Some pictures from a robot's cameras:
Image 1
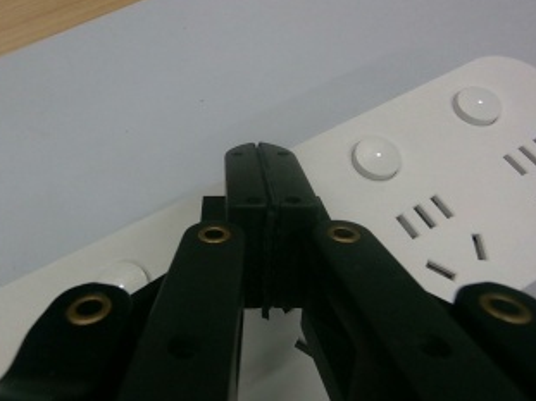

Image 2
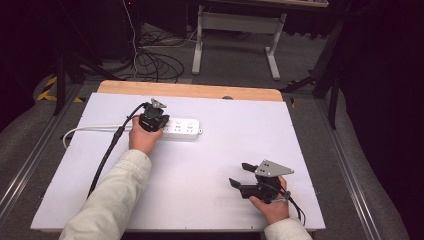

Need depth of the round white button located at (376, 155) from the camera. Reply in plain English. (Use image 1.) Estimated at 0.116 m.
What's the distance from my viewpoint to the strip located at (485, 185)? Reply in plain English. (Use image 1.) It's 0.112 m away.
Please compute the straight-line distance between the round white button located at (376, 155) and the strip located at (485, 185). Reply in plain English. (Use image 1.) Looks like 0.033 m.
